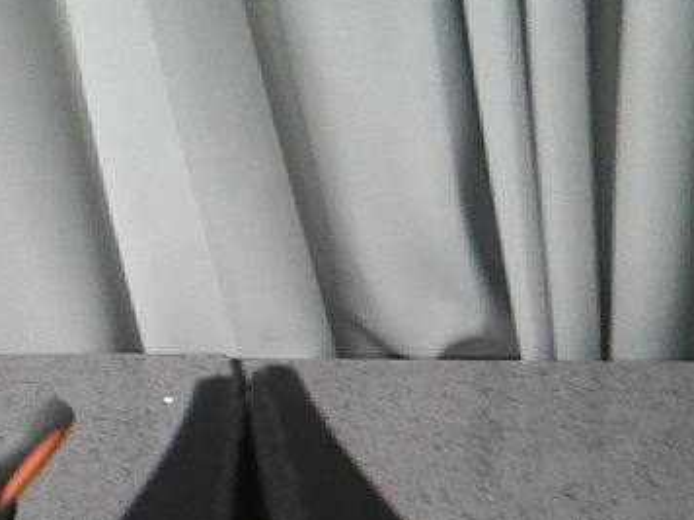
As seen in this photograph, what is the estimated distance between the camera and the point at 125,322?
2.172ft

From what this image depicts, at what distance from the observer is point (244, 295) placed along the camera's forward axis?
0.601 m

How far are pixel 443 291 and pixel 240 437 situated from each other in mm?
542

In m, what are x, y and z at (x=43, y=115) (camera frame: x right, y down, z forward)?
(-0.190, -0.090, 0.579)

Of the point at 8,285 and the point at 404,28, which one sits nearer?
the point at 404,28

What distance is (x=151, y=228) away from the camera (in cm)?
59.5

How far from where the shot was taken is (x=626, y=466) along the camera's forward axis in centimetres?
52.3

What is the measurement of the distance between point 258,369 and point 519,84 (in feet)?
0.798

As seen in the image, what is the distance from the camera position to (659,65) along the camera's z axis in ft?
1.689

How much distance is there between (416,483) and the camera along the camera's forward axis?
0.521 metres

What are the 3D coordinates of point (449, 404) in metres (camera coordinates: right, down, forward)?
(0.058, 0.083, 0.573)

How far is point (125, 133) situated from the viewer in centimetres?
56.3

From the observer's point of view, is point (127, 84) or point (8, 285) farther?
point (8, 285)

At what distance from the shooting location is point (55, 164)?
1.948 ft

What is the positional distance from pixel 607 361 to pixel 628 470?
12.1 centimetres

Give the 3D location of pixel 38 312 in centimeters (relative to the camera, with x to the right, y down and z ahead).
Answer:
(-20.9, 3.6, 63.5)

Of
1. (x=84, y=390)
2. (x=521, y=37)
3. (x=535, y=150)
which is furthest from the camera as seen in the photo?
(x=84, y=390)

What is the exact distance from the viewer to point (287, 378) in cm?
11.0

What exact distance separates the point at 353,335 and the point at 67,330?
19.6 centimetres

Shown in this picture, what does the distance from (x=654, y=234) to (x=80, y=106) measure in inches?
13.95

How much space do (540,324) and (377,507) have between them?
540 millimetres

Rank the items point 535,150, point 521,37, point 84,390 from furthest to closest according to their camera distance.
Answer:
point 84,390
point 535,150
point 521,37

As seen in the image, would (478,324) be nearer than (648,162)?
No
